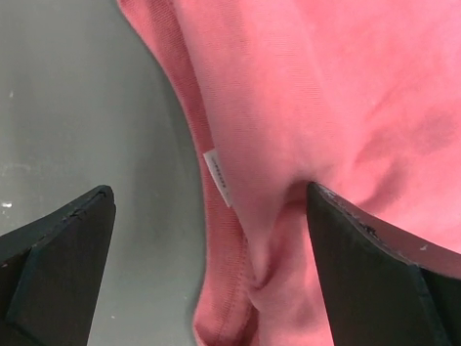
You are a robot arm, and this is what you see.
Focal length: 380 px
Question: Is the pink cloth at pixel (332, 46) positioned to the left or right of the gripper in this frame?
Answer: right

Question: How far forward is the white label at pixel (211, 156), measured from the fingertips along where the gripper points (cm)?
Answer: 2.1 cm

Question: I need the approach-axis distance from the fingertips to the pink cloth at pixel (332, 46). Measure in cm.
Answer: 5.2 cm

